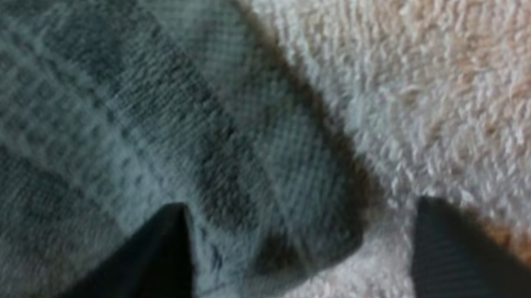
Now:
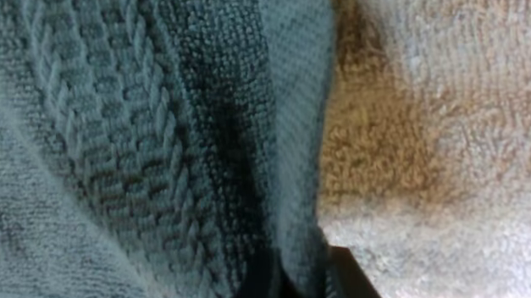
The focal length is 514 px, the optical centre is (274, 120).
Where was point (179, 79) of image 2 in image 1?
out of view
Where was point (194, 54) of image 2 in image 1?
out of view
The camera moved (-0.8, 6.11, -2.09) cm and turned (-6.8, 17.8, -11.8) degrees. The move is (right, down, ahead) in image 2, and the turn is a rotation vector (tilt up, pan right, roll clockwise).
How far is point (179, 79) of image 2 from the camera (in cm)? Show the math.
Same point in image 1: out of view, so can't triangulate
Depth by eye ≈ 14.2 cm
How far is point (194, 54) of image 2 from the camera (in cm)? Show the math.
Same point in image 1: out of view, so can't triangulate
Depth by eye ≈ 14.2 cm
